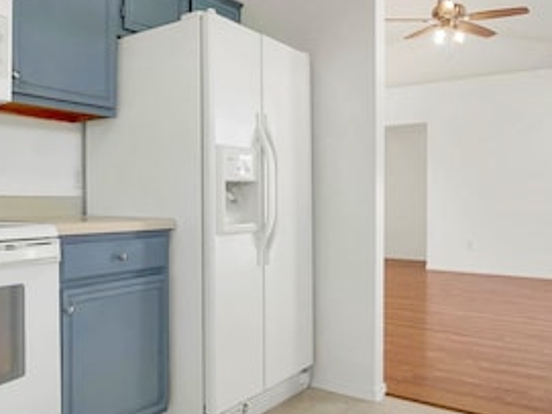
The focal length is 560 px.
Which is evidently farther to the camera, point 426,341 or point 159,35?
point 426,341

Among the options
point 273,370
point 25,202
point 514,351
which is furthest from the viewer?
point 514,351

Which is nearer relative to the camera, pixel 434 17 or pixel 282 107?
pixel 282 107

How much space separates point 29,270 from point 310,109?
191 cm

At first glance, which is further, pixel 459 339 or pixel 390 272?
pixel 390 272

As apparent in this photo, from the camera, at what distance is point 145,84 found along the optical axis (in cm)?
248

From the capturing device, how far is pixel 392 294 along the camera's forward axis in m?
6.22

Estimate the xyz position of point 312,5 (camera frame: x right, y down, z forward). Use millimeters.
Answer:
(174, -1124, 3216)

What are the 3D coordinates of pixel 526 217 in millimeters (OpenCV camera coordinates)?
(2893, 107, 7632)

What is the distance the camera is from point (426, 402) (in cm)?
312

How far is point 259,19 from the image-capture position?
3.37 metres

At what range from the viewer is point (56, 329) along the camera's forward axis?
183 cm

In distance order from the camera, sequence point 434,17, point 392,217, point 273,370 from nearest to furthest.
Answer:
point 273,370
point 434,17
point 392,217

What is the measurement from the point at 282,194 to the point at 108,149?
89 centimetres

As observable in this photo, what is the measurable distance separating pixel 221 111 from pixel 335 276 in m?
1.21

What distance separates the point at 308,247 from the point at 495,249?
5.29 meters

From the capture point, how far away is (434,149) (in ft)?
26.9

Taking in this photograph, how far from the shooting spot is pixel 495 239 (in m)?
7.79

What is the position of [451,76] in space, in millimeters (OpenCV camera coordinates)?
(2190, -1731, 8054)

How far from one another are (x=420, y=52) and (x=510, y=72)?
4.36 ft

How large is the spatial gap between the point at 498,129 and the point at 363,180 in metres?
5.24

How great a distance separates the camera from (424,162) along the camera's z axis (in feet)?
30.0

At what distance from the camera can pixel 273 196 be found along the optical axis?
8.93 ft
